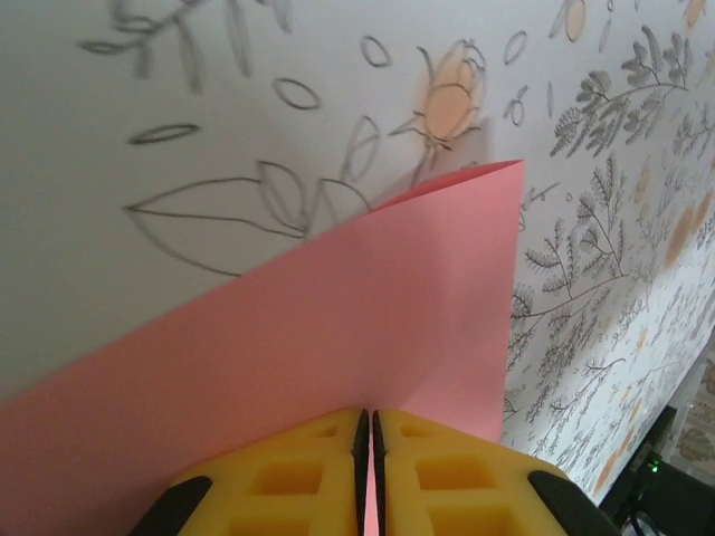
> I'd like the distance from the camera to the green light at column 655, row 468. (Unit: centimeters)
41.9 cm.
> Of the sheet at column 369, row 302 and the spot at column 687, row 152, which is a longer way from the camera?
The spot at column 687, row 152.
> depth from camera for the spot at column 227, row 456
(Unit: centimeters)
7.0 cm.
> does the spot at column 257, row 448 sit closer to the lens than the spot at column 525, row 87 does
Yes.
